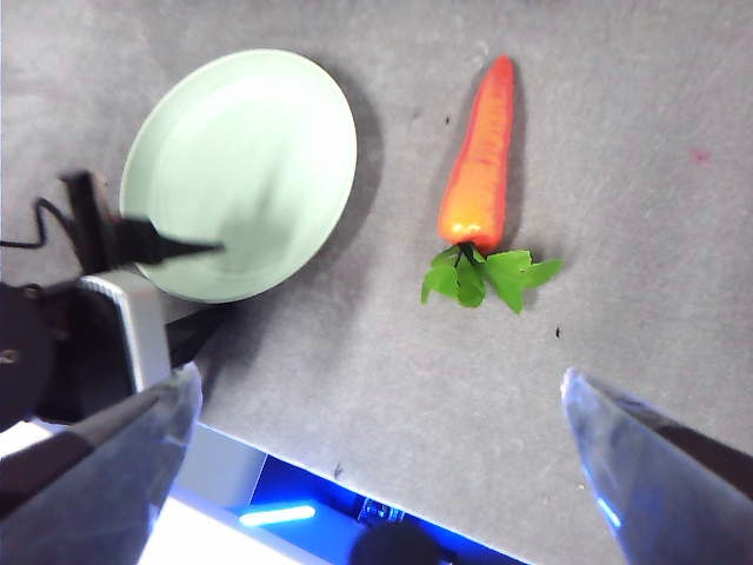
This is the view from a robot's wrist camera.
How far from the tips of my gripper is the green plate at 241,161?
13.1 in.

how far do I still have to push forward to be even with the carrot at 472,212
7.5 in.

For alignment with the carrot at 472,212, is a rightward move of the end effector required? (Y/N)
Y.

